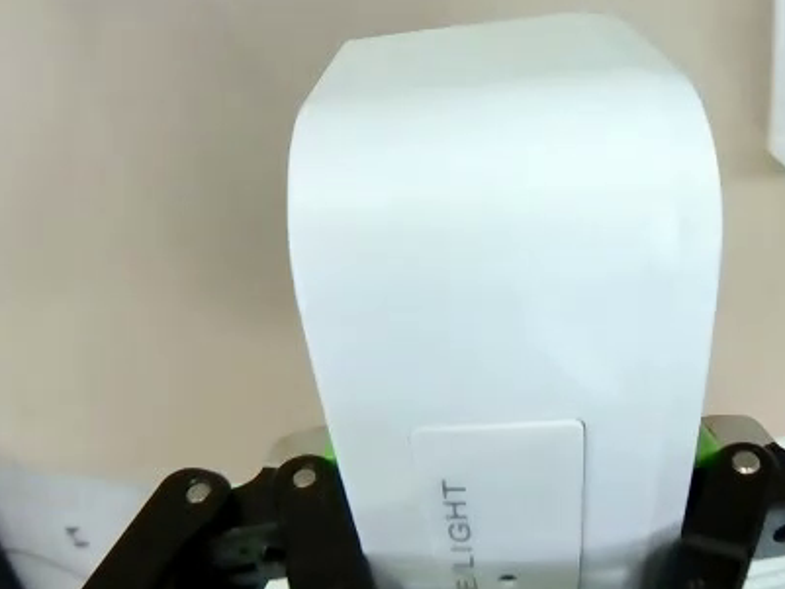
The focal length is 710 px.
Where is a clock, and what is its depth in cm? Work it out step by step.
Pixel: (502, 271)
Opposite edges: (304, 328), (715, 307)
Size in pixels = √((715 - 304)² + (328 - 307)²) = 412 px
Actual size ≈ 4.9 cm
Distance from the camera = focal length · actual size / size in pixels = 710 · 4.9 / 412 = 8.4 cm
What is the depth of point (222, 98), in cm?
32.0
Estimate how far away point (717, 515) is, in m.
0.09
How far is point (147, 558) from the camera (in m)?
0.09
